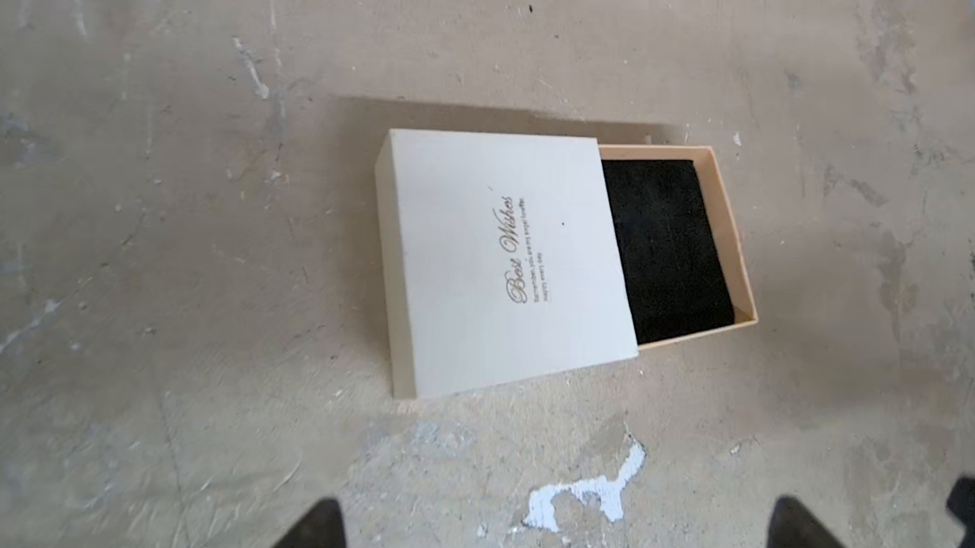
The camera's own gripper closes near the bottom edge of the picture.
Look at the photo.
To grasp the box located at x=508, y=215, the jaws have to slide left.
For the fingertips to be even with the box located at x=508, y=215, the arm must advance 0.127 m.
